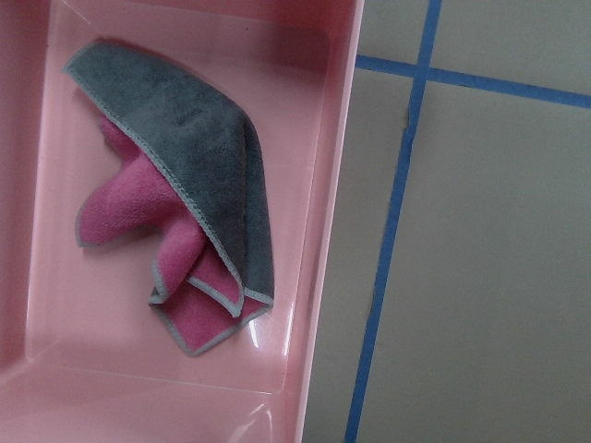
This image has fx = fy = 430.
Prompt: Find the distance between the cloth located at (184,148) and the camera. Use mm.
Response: 301 mm

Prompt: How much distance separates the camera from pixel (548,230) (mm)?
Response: 355 mm

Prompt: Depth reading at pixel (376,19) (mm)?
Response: 338 mm

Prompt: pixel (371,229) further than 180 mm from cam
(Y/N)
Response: Y

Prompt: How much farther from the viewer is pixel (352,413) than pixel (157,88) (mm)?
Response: 48 mm

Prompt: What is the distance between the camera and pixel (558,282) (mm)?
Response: 360 mm

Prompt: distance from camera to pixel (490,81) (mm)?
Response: 343 mm

